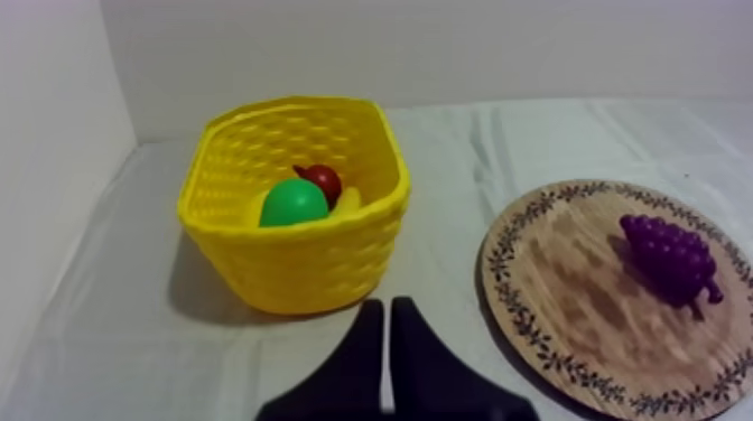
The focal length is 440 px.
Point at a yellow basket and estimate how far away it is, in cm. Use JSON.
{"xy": [301, 268], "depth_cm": 33.2}
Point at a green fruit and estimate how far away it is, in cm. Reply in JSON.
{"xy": [296, 205], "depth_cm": 42.2}
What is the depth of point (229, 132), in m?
0.465
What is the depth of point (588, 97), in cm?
72.2
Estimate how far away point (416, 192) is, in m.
0.524
